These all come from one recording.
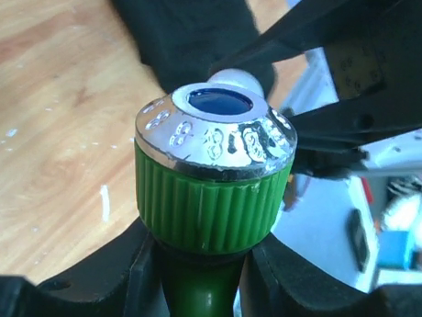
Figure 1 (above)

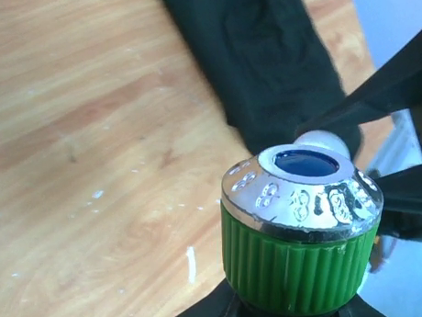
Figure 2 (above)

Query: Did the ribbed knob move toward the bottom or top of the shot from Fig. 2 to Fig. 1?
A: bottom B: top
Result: B
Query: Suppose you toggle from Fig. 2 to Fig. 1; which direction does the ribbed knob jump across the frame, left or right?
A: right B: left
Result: B
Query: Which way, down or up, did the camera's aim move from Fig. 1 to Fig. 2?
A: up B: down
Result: A
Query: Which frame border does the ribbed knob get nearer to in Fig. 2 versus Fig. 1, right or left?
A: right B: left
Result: A
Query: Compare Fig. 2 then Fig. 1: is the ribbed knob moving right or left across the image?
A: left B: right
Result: A
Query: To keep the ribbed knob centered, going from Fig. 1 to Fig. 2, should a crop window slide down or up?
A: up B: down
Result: B
